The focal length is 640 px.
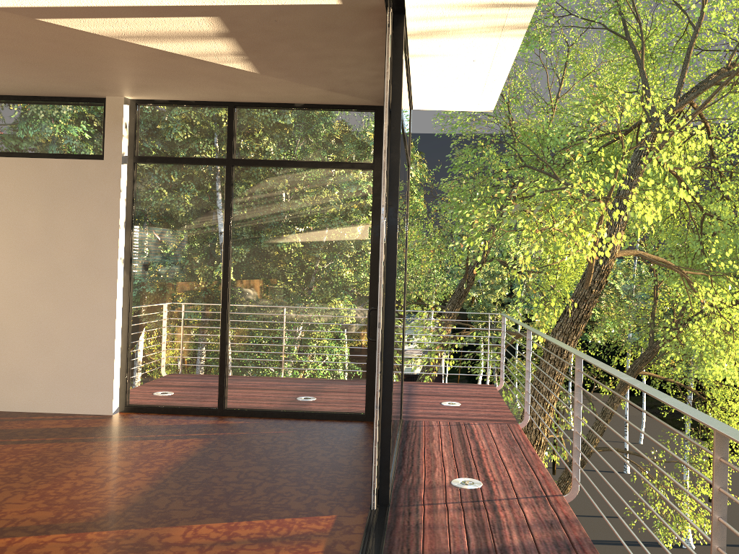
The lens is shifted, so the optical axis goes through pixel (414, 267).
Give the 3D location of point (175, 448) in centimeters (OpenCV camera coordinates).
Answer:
(-153, 116, 410)

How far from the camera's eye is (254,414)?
16.5 ft

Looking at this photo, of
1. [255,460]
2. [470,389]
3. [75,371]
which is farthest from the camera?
[470,389]

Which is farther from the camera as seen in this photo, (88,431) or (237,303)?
(237,303)

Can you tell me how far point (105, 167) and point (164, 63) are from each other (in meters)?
1.63

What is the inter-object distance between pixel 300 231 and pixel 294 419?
58.2 inches

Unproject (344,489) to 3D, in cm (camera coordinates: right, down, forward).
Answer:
(-38, 119, 343)

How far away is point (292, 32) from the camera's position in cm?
335

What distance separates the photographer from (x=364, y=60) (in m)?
3.91

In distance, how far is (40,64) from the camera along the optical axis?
383 cm

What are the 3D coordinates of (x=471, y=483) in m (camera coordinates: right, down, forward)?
(2.13, 8.05, 23.72)

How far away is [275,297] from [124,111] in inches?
73.4

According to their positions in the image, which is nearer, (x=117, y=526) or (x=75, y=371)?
(x=117, y=526)

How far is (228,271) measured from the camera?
5.04 metres

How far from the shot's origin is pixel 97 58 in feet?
11.9

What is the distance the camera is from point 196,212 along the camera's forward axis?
16.6 feet

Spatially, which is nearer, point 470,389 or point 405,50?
point 405,50

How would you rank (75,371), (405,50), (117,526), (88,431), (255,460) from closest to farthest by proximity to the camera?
(117,526), (405,50), (255,460), (88,431), (75,371)

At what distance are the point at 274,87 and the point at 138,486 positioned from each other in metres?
2.64

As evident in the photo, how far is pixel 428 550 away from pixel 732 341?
7139 mm

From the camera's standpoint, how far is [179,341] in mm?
5043

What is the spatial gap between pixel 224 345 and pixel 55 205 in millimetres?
1698

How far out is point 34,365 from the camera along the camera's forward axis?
495 centimetres
